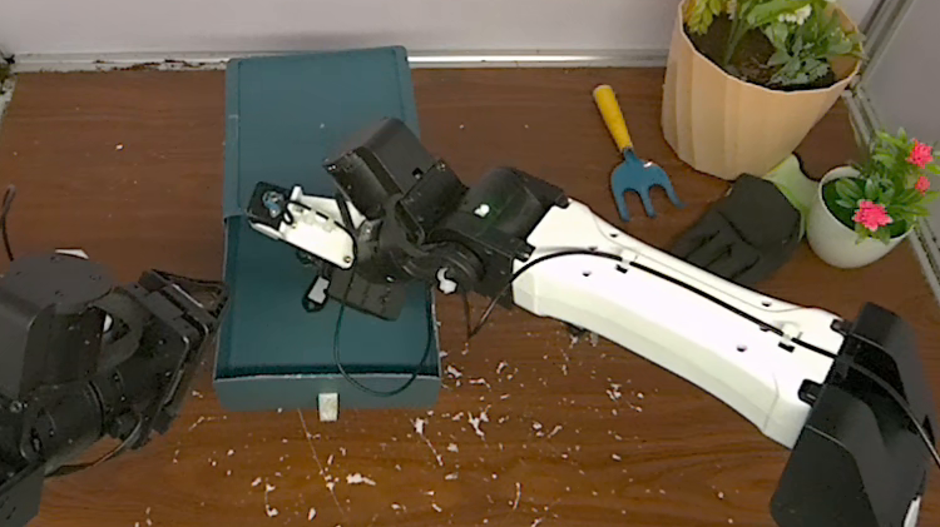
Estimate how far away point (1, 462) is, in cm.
45.6
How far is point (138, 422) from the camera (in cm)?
56.4
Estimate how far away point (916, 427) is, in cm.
50.0
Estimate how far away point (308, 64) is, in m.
0.926
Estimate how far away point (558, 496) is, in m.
0.865
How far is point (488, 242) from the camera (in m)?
0.563
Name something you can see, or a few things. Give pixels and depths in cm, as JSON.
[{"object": "large peach pot plant", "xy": [765, 36], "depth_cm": 103.1}, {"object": "small white pot pink flowers", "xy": [859, 214], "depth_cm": 93.0}, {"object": "yellow blue garden fork", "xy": [631, 174], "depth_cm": 110.6}]
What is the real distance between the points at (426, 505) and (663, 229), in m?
0.429
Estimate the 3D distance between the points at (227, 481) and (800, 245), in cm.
68.2
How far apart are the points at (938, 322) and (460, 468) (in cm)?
56.0
